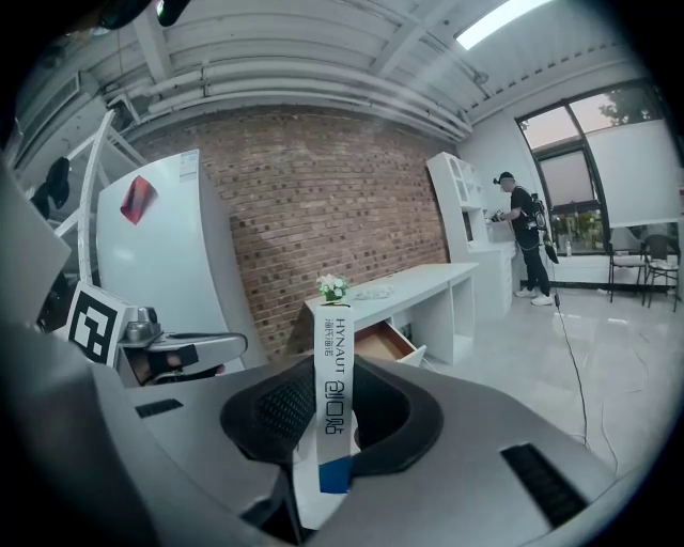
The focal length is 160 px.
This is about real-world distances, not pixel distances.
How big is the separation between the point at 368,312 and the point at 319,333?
623mm

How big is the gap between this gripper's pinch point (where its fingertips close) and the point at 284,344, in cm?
116.3

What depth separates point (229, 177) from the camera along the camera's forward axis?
912 millimetres

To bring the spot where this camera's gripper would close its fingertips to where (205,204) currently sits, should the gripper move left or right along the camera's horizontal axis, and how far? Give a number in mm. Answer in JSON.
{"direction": "left", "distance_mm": 510}

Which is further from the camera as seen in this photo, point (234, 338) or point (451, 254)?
point (451, 254)

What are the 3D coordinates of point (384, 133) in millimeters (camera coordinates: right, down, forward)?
(475, -1563, 1410)

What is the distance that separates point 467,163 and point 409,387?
270.5 cm

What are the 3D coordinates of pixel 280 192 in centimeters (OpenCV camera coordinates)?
(-43.8, -59.6, 105.9)

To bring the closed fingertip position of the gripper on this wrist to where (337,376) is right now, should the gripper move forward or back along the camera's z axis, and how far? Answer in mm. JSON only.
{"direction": "back", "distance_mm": 22}

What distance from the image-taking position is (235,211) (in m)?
0.949

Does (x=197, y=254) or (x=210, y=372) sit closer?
(x=210, y=372)

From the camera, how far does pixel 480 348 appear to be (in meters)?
1.050

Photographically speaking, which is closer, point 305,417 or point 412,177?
point 305,417

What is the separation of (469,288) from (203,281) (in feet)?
5.215

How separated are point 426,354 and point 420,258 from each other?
36.87 inches

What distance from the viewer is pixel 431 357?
1.195 meters

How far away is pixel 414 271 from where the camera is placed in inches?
50.61

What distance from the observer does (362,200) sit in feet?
4.304

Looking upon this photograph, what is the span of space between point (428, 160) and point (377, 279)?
1.572m

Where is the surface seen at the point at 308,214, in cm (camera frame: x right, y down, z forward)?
(-24.2, -45.1, 114.4)

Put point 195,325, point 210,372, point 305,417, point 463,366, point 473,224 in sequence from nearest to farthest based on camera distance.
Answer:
point 305,417 < point 210,372 < point 195,325 < point 463,366 < point 473,224

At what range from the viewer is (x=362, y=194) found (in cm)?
131.1

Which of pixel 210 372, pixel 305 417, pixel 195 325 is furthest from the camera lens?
pixel 195 325

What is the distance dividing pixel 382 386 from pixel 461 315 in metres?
1.512

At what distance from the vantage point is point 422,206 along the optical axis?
5.214 feet

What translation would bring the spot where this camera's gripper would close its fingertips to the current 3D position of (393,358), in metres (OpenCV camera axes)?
(0.263, 0.352, 0.606)

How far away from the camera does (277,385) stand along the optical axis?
0.061m
